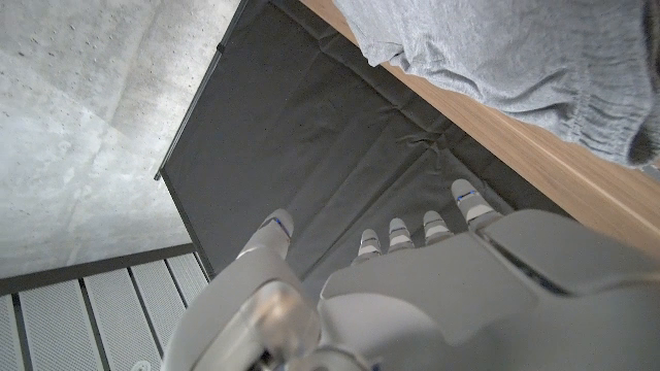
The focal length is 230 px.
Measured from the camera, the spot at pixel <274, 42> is 71.0 centimetres away.
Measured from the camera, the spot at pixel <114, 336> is 120.8 centimetres away.
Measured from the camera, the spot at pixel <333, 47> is 61.2 centimetres away.
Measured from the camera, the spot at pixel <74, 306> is 114.7 centimetres away.
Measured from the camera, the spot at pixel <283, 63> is 69.1 centimetres away.
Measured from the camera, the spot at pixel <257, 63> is 74.3 centimetres away.
